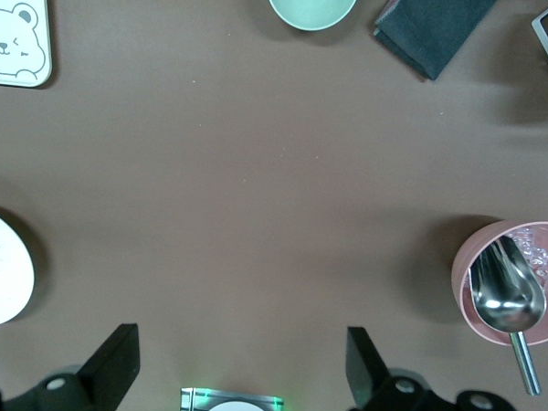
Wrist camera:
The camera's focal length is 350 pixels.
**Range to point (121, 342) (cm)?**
That's 13.1 cm.

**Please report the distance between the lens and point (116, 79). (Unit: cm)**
Roughly 51.2 cm from the viewpoint.

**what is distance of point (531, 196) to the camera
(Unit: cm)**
I'd estimate 55.7 cm.

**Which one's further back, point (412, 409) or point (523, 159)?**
Farther: point (523, 159)

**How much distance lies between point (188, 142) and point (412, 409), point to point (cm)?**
The distance is about 49.5 cm.

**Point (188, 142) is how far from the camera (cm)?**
Approximately 53.6 cm.

